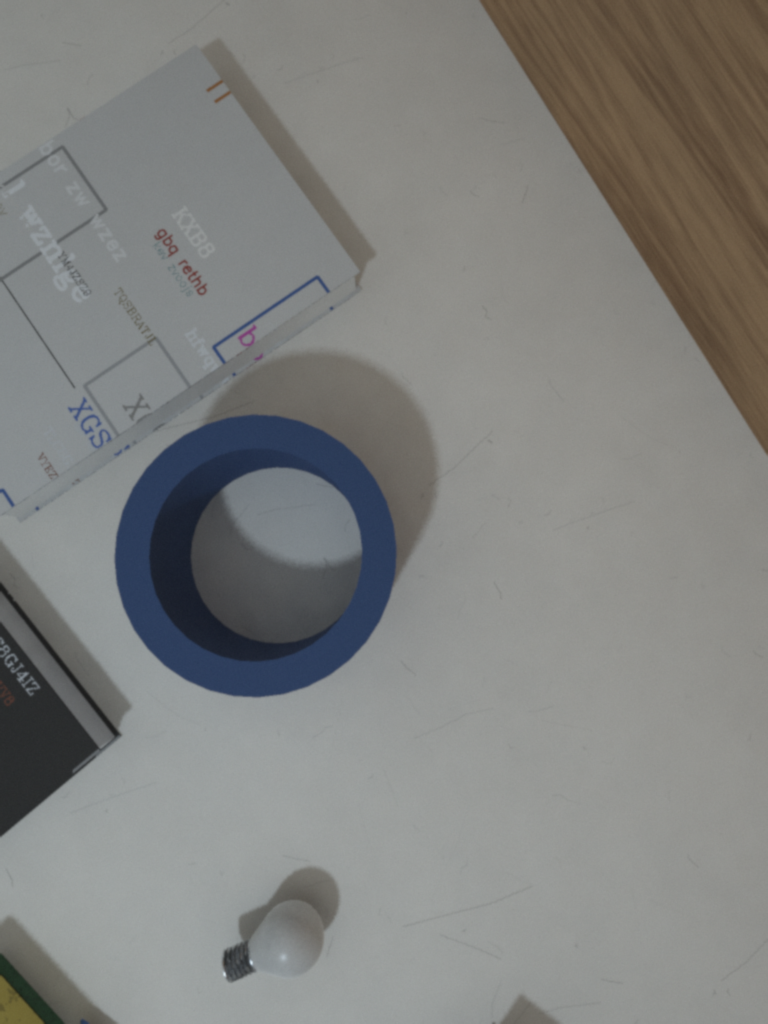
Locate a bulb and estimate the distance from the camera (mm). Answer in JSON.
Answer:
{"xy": [278, 944], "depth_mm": 234}

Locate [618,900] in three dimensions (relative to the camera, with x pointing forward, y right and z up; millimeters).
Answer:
(258, 98, -162)

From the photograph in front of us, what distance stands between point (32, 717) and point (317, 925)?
13.8 cm

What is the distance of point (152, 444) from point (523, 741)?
205 millimetres

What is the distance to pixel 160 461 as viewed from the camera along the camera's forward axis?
0.224m

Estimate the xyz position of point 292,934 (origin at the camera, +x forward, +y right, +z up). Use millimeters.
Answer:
(235, -35, -160)

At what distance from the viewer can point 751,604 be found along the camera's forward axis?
0.267 m

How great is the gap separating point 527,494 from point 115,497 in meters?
0.180

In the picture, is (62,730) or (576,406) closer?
(62,730)

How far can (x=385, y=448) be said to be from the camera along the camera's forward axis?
0.273 m

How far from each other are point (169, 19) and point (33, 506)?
0.233 metres

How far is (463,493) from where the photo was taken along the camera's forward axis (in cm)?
27.1

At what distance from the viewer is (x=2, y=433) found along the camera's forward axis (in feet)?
0.834

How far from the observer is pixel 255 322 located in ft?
0.845

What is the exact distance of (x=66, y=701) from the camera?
25.1 cm

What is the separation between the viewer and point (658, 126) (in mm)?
230
